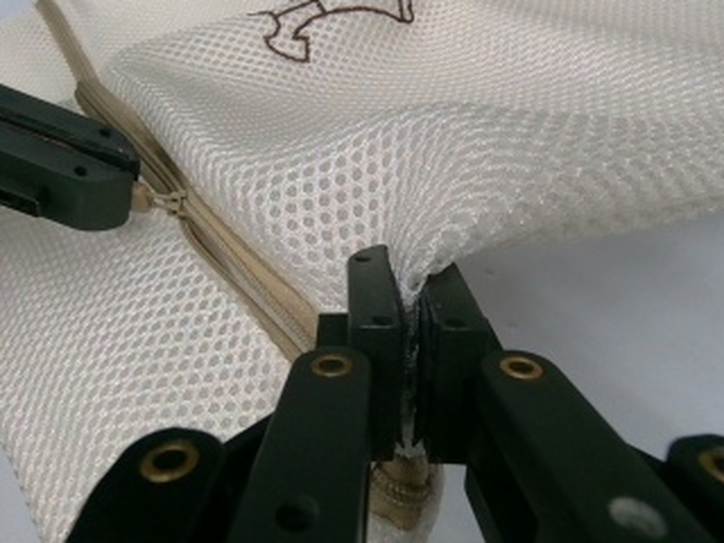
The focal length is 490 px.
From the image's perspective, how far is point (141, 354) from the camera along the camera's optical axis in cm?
12.5

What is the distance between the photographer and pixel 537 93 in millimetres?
197

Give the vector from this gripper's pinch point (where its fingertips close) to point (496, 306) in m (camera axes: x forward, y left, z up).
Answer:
(0.068, -0.042, -0.006)

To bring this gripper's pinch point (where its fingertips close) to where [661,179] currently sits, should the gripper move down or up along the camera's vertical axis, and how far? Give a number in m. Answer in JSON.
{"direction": "up", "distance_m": 0.025}

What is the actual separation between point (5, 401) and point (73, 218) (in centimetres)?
5.9

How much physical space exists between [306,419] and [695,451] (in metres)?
0.05

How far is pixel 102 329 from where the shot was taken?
136mm

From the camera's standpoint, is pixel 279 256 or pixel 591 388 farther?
pixel 591 388

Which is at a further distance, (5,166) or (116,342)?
(116,342)

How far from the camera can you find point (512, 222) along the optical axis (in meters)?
0.10

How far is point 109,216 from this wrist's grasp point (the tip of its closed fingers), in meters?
0.07

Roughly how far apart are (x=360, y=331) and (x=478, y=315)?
0.064 ft

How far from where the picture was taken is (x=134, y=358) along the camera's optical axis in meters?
0.12

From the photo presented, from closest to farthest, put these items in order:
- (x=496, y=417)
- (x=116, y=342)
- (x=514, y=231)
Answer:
(x=496, y=417) → (x=514, y=231) → (x=116, y=342)

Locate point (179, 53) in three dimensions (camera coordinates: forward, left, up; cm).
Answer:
(20.3, 7.6, 9.1)

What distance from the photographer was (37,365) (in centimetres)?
13.5

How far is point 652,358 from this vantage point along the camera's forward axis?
0.16 metres

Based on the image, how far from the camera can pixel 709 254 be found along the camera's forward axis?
0.17 m

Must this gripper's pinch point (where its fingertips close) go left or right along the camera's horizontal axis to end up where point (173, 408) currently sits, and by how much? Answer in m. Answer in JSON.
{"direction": "left", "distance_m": 0.051}

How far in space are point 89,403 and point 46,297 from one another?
52mm

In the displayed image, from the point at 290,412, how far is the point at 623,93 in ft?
0.59

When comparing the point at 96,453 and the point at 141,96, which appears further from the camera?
the point at 141,96

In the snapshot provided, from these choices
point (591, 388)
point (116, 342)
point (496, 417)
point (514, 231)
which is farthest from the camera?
point (591, 388)

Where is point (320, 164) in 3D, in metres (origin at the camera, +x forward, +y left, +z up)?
(0.113, 0.010, 0.025)

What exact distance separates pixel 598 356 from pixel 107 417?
148 mm

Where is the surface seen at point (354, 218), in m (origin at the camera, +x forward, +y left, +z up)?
(0.109, 0.002, 0.012)

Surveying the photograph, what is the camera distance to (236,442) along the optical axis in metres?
0.06
